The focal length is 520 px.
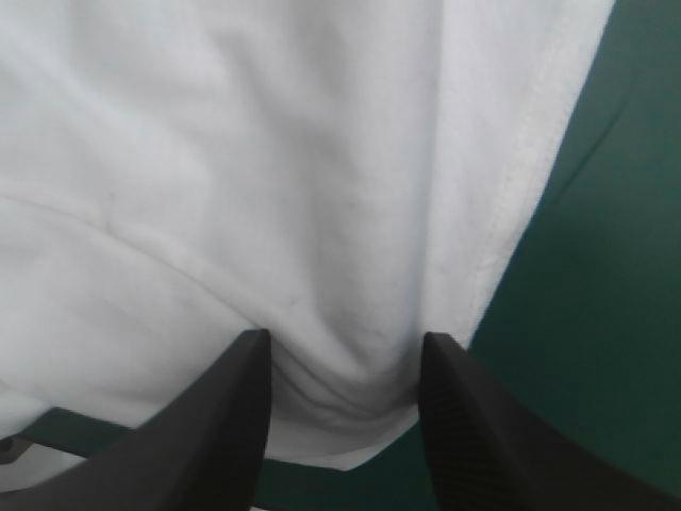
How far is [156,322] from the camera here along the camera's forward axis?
0.13 meters

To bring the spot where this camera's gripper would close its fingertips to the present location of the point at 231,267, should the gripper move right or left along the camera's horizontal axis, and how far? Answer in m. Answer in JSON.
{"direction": "left", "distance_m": 0.028}

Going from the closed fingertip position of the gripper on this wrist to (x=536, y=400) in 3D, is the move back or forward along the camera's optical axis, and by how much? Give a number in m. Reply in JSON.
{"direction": "forward", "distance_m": 0.024}

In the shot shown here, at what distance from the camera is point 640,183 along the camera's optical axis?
0.13 meters

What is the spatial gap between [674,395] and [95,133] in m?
0.16

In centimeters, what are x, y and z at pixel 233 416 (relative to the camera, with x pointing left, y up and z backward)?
(1.8, -3.1, -8.8)

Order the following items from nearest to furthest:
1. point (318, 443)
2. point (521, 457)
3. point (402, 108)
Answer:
point (521, 457)
point (402, 108)
point (318, 443)

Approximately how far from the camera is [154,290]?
5.25 inches

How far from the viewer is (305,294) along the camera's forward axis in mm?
127

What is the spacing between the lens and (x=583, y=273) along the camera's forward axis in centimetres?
13.4

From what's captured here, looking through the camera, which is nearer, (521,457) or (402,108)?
(521,457)

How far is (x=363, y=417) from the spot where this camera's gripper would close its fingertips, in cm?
2.0

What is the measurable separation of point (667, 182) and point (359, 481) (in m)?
0.12

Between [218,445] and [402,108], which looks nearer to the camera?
[218,445]

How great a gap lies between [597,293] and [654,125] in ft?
0.14

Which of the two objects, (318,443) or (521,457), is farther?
(318,443)

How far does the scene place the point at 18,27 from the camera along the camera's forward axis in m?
0.13

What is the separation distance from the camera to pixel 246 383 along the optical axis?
0.313ft

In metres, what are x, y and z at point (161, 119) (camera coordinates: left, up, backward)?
(0.044, 0.027, -0.130)

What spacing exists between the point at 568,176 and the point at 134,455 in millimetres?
109

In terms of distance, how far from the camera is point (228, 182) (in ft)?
0.42

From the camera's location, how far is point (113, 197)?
0.13 metres

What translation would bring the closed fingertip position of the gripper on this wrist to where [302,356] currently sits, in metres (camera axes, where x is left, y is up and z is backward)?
(0.010, 0.002, -0.004)

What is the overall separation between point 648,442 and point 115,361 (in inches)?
5.73

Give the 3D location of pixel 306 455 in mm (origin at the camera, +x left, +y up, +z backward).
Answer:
(9, -61, -144)

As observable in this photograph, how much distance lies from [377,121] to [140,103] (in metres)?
0.06

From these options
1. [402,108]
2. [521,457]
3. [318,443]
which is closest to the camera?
[521,457]
